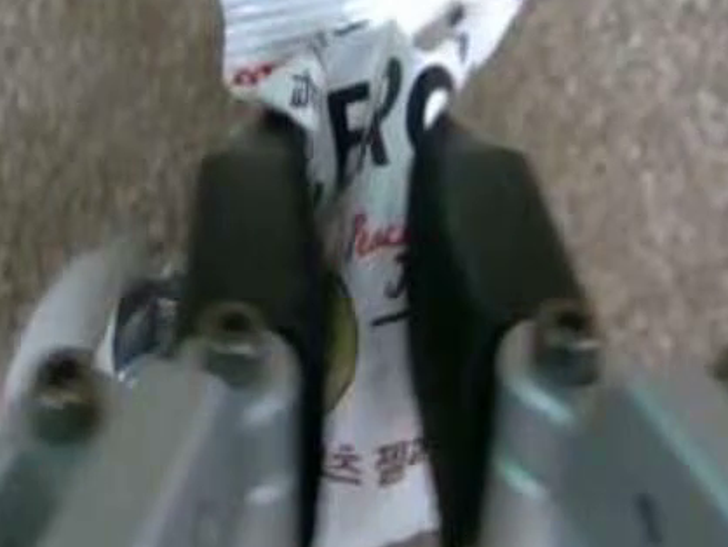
how far past point (178,472) is the white wrapper at (359,42), depth-wise
In millimetres, please. No need to be exact. Reply in plain English.
=> About 53 mm.
In this image, is point (563,180) over 70 mm away from the camera?
=> yep
What's nearer the camera in this picture, point (361,107) or point (483,389)? Reply in plain English.
=> Point (483,389).
what depth is point (633,175) at
In millimetres, please. No need to be exact. Reply in plain English.
=> Depth: 146 mm.
Tell me how far into the scene point (458,108) sits, measured from the camera. In millimetres, please. No need to be exact. Reply in plain English.
=> It's roughly 142 mm from the lens.
Point (194,518) — depth, in millimetres? No need to be exact. Reply in plain English.
=> I'd say 71 mm.
